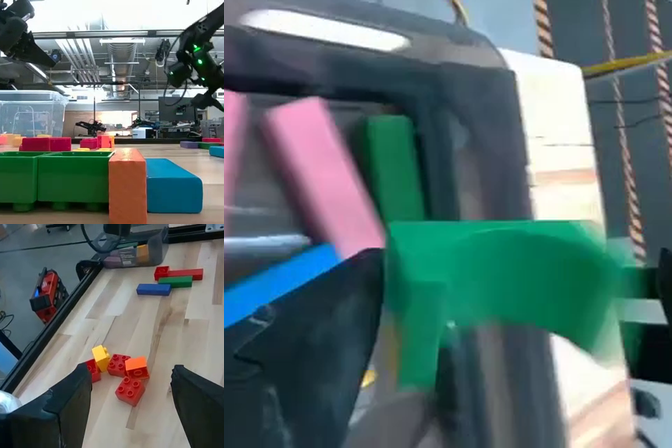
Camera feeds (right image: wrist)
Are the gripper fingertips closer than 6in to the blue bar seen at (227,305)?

Yes.

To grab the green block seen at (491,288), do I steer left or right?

left

